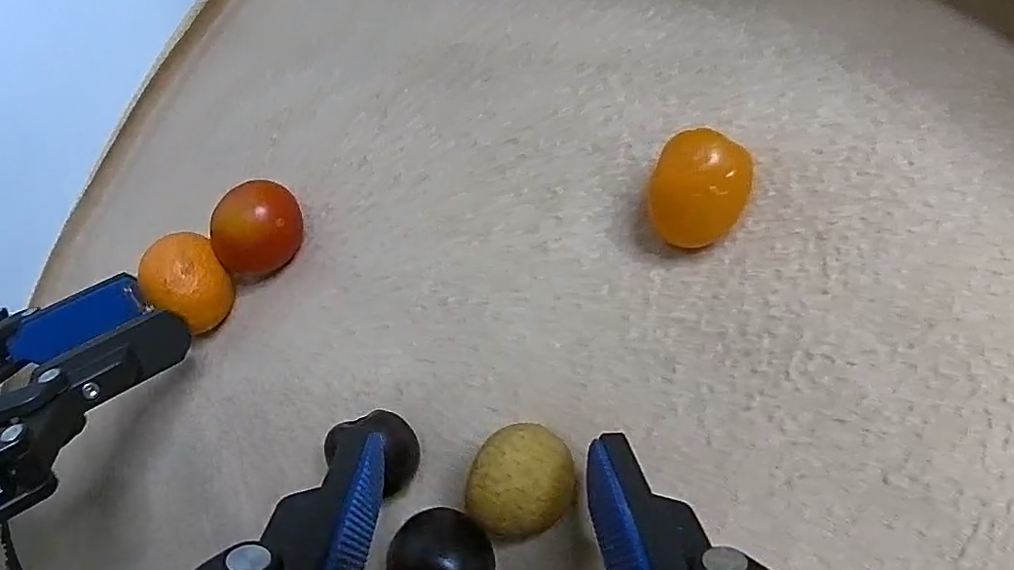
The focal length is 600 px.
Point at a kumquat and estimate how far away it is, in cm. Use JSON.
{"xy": [699, 201], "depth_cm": 11.8}
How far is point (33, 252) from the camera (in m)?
0.246
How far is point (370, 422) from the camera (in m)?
0.143
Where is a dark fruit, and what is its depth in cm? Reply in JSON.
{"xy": [439, 555], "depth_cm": 12.4}
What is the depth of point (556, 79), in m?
0.157
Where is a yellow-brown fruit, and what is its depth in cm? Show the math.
Location: (522, 478)
Edges: (480, 524), (563, 441)
Apparent size = sqrt((563 - 480)^2 + (524 - 441)^2) = 117 px
Actual size: about 2.6 cm
Distance = focal length * actual size / apparent size = 600 * 2.6 / 117 = 13.3 cm
